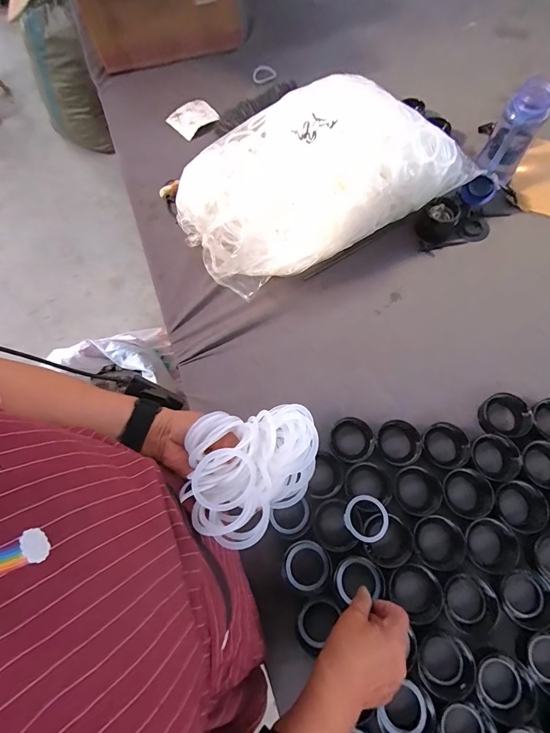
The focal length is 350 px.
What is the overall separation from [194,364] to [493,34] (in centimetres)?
113.3

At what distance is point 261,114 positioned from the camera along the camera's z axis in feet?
2.11

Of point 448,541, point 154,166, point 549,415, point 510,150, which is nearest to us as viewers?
point 448,541

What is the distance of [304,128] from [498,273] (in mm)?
449

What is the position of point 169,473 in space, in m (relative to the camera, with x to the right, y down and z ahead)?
(-0.114, 0.116, 0.375)

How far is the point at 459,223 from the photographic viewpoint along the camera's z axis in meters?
0.68

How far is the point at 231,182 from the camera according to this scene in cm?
61.7

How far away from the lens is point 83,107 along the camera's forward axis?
1.98m

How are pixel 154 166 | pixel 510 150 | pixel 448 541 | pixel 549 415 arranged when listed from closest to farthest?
pixel 448 541 < pixel 549 415 < pixel 510 150 < pixel 154 166

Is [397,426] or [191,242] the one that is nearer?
[397,426]

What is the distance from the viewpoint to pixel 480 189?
2.169 feet

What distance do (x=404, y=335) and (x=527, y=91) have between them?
0.45 meters

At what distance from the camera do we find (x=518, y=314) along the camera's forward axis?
0.65 metres

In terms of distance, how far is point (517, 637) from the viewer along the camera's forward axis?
465 millimetres

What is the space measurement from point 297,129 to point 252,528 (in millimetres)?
590

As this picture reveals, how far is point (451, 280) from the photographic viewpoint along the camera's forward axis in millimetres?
666

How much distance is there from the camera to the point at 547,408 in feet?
1.77

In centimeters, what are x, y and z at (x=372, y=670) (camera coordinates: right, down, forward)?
(10.3, 32.0, 36.5)

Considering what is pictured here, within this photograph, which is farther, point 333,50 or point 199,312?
point 333,50

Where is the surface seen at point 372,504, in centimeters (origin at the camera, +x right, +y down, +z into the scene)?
(14.1, 19.9, 50.0)

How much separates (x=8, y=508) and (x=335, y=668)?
361mm

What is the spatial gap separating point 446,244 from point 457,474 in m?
0.43

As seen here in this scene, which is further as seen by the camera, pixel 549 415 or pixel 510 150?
pixel 510 150
